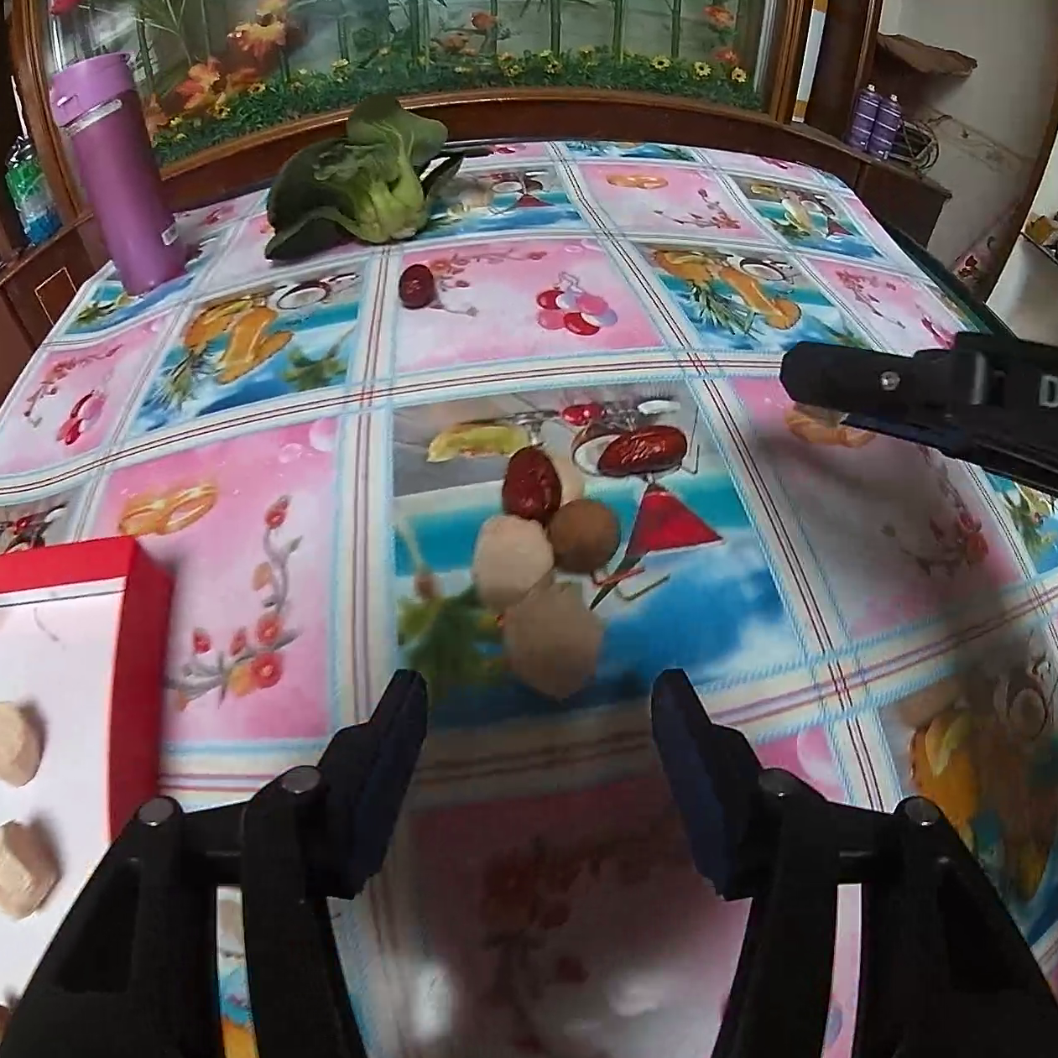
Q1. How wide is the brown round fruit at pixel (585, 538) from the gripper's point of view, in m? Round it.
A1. 0.02 meters

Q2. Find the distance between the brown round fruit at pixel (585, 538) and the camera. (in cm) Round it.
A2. 15 centimeters

